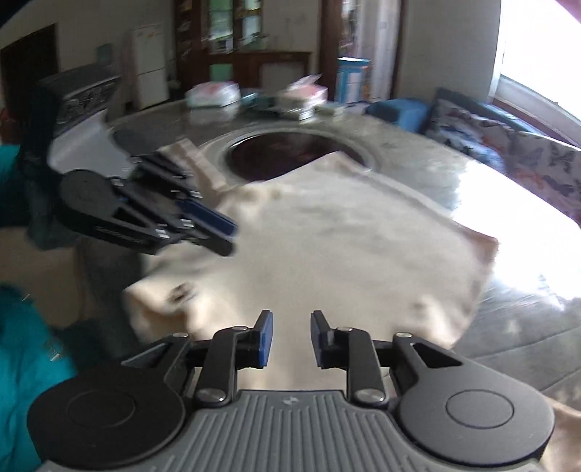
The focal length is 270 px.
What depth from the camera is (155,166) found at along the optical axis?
20.2 cm

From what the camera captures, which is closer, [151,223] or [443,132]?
[151,223]

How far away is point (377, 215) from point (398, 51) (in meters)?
2.18

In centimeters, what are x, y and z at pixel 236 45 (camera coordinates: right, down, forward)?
(-59.2, -225.6, 228.2)

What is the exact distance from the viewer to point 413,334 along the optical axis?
18.3 centimetres

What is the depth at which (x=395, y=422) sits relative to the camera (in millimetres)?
47

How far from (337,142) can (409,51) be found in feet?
6.33

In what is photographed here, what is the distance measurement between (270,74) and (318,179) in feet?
8.51

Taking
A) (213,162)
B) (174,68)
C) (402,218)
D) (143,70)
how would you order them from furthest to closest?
(174,68) → (143,70) → (213,162) → (402,218)

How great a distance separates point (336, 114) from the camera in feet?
2.00

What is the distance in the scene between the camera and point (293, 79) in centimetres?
233.5

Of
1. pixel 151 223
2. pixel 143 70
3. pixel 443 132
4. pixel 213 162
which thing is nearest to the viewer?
pixel 151 223

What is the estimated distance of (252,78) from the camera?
2.26 metres

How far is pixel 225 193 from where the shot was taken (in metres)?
0.31

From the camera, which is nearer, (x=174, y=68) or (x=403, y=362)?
(x=403, y=362)

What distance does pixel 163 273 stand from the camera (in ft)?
0.70

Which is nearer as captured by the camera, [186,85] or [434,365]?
[434,365]

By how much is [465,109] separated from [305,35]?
1.67 metres

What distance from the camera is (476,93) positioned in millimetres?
1374

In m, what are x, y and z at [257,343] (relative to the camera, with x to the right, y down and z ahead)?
(-0.012, 0.033, 0.093)

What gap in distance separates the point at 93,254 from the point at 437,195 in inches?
18.14

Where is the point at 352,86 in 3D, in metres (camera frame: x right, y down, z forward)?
(0.813, -2.165, 3.012)

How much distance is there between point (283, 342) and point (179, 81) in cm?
492.6
